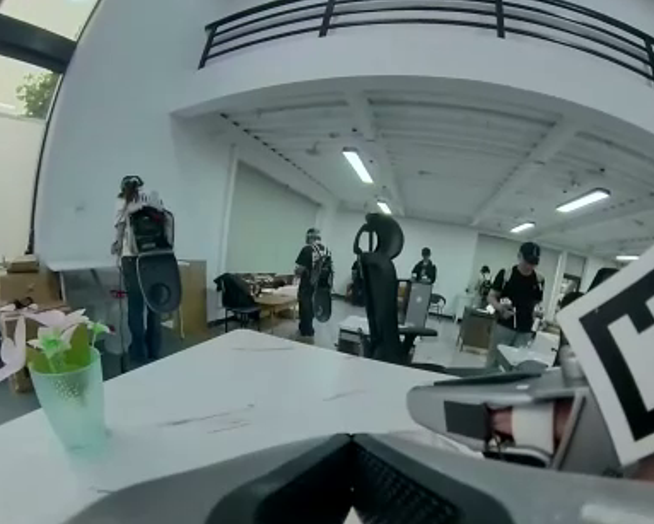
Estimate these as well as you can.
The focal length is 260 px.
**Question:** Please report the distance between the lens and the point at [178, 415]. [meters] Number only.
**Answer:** 0.318

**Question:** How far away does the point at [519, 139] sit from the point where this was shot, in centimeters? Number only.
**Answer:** 222.9

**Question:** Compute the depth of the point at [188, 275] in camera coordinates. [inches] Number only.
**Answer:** 113.5

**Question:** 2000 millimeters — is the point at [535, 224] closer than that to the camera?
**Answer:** Nope

